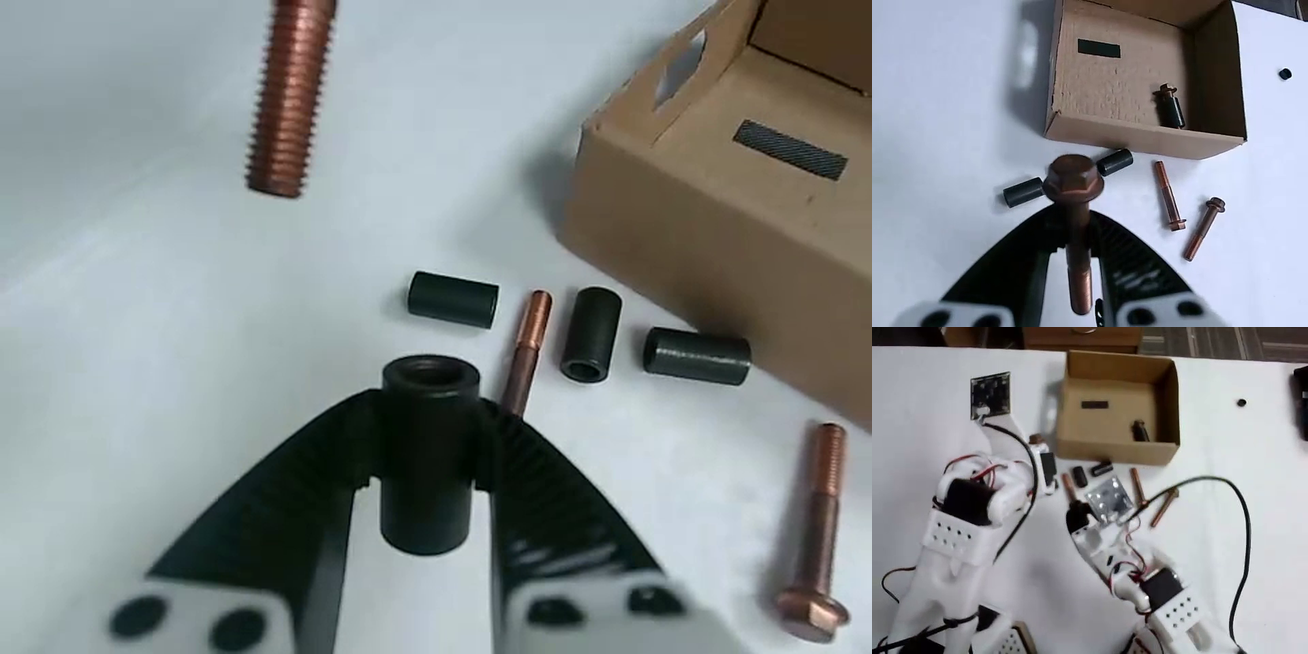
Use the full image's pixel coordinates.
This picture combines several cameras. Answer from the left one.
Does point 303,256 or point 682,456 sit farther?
point 303,256

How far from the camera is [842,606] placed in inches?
7.10

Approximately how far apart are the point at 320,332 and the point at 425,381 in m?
0.119

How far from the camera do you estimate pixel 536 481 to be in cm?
10.8

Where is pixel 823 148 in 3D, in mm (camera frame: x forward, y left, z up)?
(294, -179, 86)

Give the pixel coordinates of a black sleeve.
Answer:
(433,462)

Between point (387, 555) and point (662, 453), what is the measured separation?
10.2 cm

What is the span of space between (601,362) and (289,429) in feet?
0.381

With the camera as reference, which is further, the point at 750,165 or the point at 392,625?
the point at 750,165

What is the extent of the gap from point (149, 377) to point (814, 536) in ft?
0.781

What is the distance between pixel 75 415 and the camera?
0.227m

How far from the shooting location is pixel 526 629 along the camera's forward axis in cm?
7.4

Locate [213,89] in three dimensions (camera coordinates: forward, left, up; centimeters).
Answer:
(32.0, 12.1, 12.3)

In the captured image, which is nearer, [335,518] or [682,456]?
[335,518]

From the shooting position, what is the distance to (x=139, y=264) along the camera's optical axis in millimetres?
263

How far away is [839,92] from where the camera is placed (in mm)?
313

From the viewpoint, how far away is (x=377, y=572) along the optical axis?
19.8 cm

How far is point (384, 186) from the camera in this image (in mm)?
285
